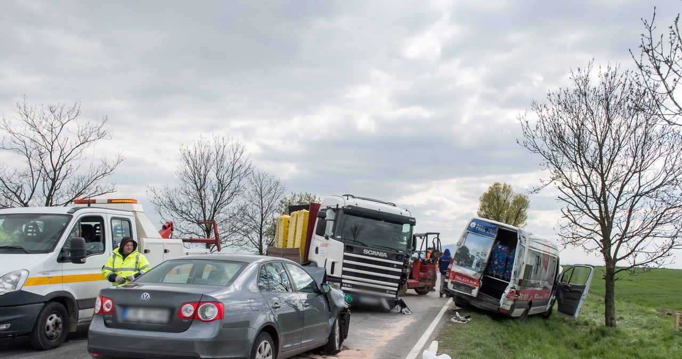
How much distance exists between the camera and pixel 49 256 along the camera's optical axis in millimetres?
7633

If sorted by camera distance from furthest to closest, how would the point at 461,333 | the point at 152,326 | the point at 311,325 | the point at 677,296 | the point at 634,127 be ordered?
the point at 677,296 > the point at 634,127 > the point at 461,333 > the point at 311,325 > the point at 152,326

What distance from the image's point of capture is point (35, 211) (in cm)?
838

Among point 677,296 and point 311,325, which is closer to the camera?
point 311,325

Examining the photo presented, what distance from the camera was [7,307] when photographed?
696 centimetres

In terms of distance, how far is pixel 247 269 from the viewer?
6.20 meters

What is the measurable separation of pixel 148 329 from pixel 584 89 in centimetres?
1473

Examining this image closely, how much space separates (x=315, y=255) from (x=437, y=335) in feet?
16.0

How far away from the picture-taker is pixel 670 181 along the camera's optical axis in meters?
14.5

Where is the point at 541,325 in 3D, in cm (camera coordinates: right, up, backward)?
(594, -432, -1574)

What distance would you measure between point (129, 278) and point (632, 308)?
22.8 meters

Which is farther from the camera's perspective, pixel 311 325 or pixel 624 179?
pixel 624 179

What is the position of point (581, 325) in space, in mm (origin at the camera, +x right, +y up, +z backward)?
(8129, -4935, -18000)

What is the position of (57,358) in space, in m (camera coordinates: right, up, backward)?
(-3.73, -2.36, -7.00)

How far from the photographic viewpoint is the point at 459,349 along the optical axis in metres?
9.11

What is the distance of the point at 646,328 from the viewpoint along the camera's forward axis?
1694cm

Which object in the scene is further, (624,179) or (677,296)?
(677,296)

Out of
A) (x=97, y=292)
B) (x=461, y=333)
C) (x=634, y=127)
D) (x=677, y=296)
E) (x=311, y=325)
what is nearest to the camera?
(x=311, y=325)

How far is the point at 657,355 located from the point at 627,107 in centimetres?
716

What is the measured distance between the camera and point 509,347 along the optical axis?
10461 millimetres

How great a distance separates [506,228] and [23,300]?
38.2 ft

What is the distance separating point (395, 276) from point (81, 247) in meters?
8.36

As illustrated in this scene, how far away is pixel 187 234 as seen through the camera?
105 ft
